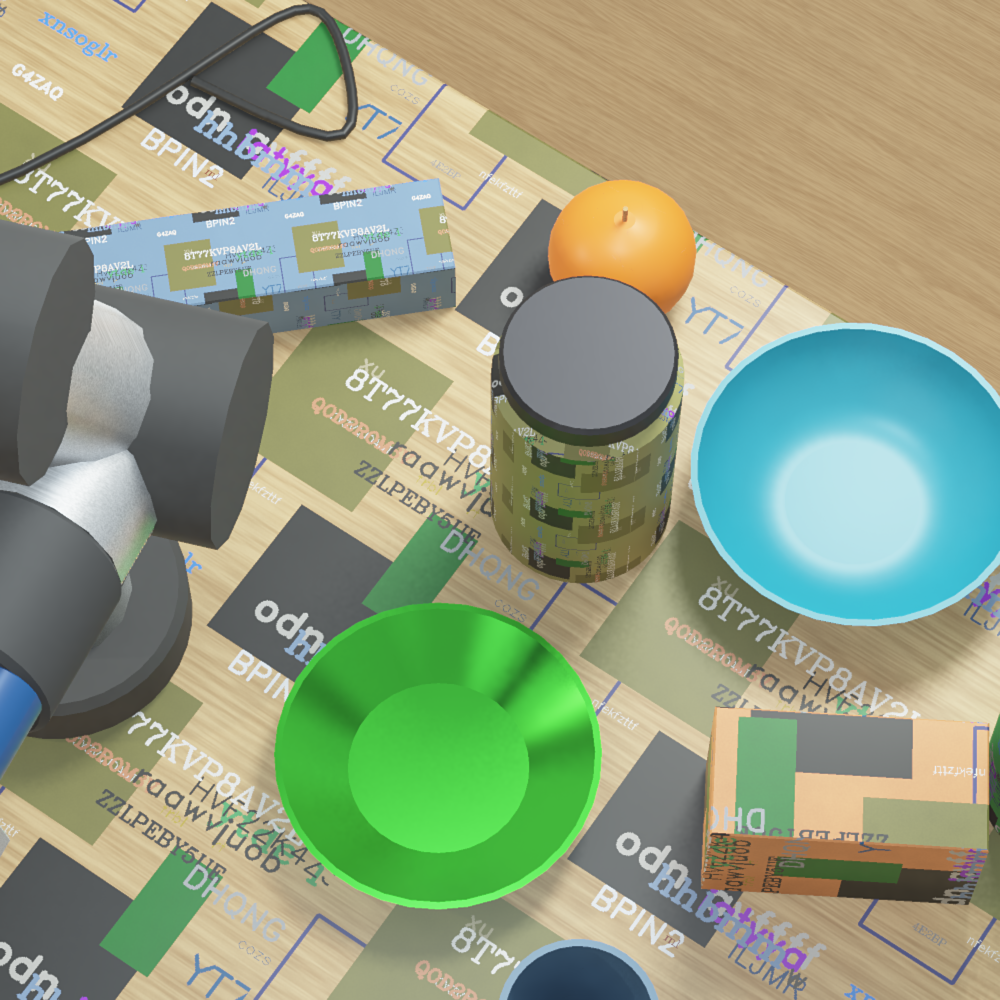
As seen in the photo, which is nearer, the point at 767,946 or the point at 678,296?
the point at 767,946

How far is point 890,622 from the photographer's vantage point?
159.1 cm

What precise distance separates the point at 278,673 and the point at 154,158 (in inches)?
10.90

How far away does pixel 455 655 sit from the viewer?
161.3 centimetres

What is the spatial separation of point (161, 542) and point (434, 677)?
13.6cm

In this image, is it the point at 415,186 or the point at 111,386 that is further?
the point at 415,186

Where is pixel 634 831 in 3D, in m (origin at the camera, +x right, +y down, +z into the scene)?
(0.059, 0.147, 1.589)

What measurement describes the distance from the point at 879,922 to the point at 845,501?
20.2 cm

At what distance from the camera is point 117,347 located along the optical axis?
1349mm

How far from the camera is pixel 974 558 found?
162.3 centimetres

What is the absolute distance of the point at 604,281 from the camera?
153.3 centimetres

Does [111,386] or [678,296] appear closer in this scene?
[111,386]

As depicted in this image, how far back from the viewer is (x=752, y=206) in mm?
2492

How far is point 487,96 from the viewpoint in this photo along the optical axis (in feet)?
8.297

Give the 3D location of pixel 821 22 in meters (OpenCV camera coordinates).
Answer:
(0.229, -0.340, 2.556)

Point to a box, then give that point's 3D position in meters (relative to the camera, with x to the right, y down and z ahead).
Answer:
(845, 805), at (0.146, 0.129, 1.519)

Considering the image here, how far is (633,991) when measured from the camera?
1.471 m

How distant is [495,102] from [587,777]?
3.382 ft
